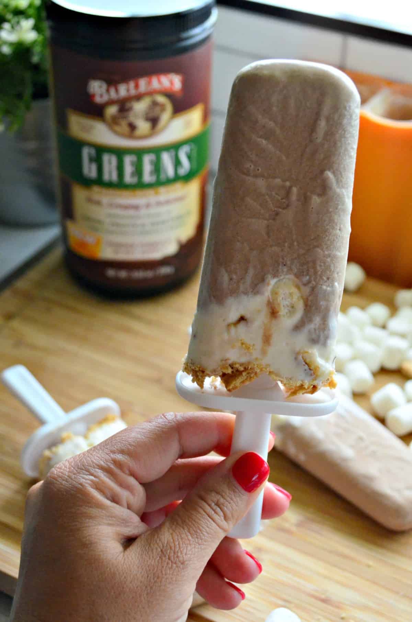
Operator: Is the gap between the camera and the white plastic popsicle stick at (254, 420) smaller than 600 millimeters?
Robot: yes
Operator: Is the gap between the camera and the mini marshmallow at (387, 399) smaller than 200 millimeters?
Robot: no
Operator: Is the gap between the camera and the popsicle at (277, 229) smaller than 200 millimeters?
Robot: no
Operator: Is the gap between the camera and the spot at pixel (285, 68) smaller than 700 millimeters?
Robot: yes
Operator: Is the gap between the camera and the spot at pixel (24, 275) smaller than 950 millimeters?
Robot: yes
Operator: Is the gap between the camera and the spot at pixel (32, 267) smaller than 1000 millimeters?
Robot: yes
